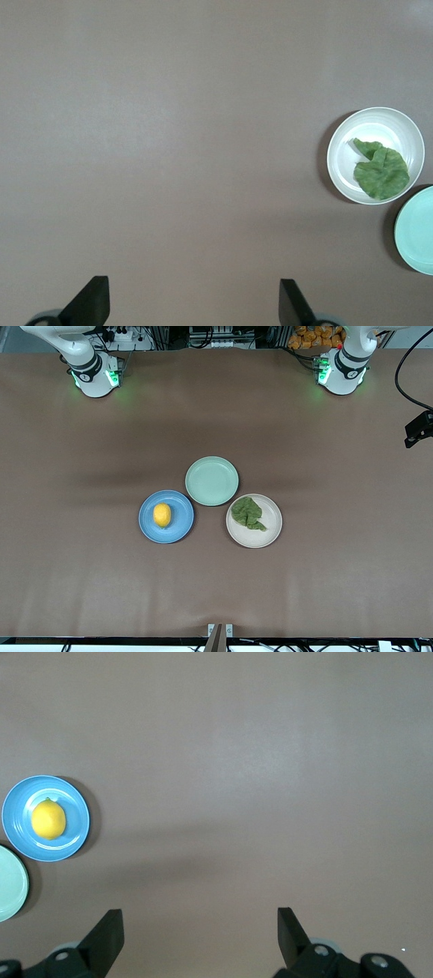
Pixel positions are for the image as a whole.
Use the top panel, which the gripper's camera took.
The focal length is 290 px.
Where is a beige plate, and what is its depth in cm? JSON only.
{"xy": [379, 124], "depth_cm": 59.4}
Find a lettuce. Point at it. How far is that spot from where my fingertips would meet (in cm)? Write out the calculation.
Where the fingertips would meet: pixel (194, 292), depth ≈ 16.4 cm
Lettuce: pixel (381, 171), depth ≈ 59.9 cm
Forward = object depth − fingertip depth = 59.9 − 16.4 = 43.5 cm
Right of the fingertips ≈ 36.2 cm
Down from the fingertips ≈ -8.7 cm
Straight-line distance = √(forward² + right² + down²) = √(43.5² + 36.2² + (-8.7)²) = 57.3 cm
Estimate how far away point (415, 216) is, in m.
0.617
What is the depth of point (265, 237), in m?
0.632
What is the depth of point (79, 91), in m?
0.598
